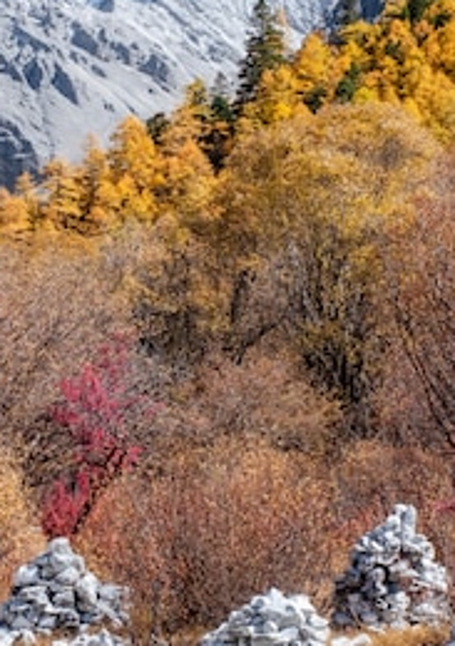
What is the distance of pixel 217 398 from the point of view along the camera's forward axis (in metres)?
28.3

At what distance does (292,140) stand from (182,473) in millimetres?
17395

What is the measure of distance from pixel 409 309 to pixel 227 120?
175 feet

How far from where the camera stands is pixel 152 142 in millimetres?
74437

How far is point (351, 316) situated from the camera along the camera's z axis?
31.9 meters

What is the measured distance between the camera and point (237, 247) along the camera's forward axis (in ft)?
116

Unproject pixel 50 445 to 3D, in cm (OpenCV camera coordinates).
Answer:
(-399, 276, 2669)

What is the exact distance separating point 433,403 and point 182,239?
1934cm

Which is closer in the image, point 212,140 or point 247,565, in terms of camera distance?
point 247,565

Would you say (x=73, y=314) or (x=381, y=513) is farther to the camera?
(x=73, y=314)

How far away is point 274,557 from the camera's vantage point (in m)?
15.0

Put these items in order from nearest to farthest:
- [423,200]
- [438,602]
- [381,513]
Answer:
1. [438,602]
2. [381,513]
3. [423,200]

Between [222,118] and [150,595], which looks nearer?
[150,595]

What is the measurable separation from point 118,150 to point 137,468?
54.0m

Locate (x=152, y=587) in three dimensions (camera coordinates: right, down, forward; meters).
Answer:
(-0.95, 3.27, 15.07)

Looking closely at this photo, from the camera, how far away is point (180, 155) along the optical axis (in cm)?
6515

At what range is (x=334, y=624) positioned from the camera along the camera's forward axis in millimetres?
14226

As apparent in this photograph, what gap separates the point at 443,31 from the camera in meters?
63.5

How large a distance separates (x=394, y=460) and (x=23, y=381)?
10092 millimetres

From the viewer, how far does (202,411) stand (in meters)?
28.2

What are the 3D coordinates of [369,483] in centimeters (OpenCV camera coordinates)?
(238, 269, 2077)

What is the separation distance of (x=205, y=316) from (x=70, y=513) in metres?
15.0

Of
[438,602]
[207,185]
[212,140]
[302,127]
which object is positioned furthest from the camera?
[212,140]
